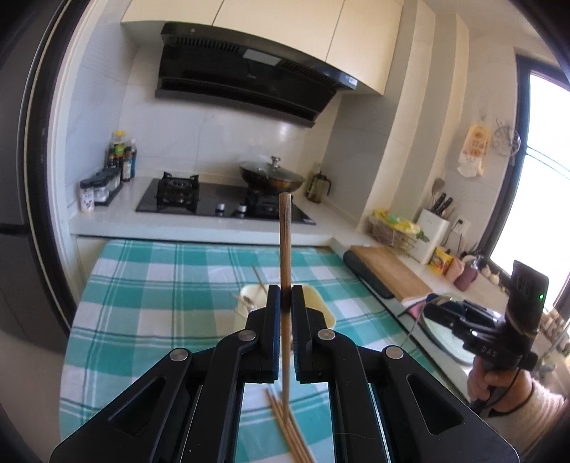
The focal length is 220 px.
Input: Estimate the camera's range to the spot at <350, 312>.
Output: 59.4 cm.
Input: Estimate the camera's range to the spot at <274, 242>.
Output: 81.7 cm.
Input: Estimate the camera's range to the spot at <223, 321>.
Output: 45.8 cm.
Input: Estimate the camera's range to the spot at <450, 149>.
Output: 84.6 cm.
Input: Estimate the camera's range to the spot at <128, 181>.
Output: 87.1 cm.
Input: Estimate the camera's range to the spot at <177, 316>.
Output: 42.2 cm.
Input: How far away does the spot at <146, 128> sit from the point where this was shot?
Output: 87.9 cm.
